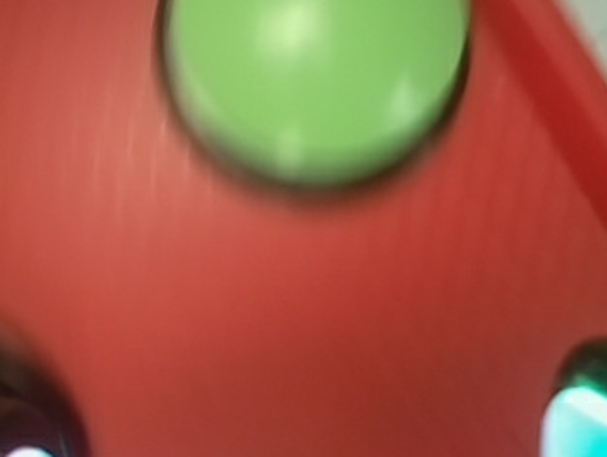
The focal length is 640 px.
Prompt: Depth of the green button located at (316, 20) from the viewer? (Unit: centimetres)
Response: Approximately 15.2 cm.

Prompt: Depth of pixel (278, 14) from the viewer? (Unit: centimetres)
Response: Approximately 15.3 cm.

Prompt: Depth of pixel (54, 174) from the viewer? (Unit: centimetres)
Response: Approximately 18.5 cm.

Prompt: Depth of pixel (513, 340) from the viewer? (Unit: centimetres)
Response: Approximately 18.8 cm.

Prompt: Depth of pixel (39, 317) from the viewer? (Unit: centimetres)
Response: Approximately 18.3 cm.

Prompt: Depth of pixel (211, 282) from the viewer? (Unit: centimetres)
Response: Approximately 18.5 cm.

Prompt: Please identify which of pixel (249, 60) and pixel (342, 230) is nearest the camera.
Response: Pixel (249, 60).

